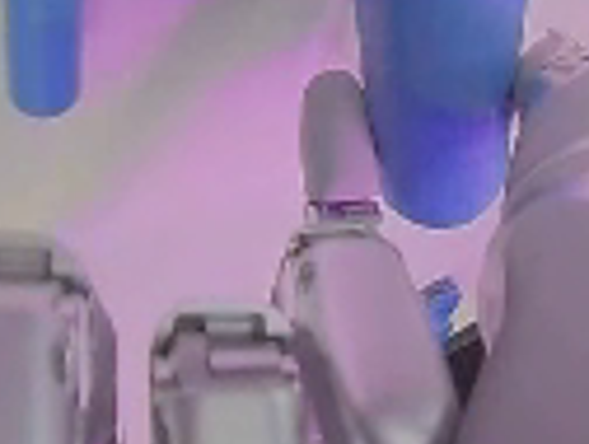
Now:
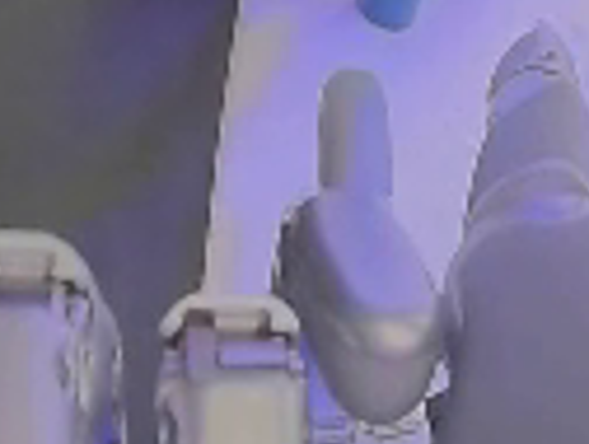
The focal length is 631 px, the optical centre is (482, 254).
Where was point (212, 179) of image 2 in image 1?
out of view
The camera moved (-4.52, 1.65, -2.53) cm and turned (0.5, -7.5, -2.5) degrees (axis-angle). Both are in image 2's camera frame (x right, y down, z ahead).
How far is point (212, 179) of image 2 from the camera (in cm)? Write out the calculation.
In image 1: out of view, so can't triangulate
Depth ≈ 15.7 cm
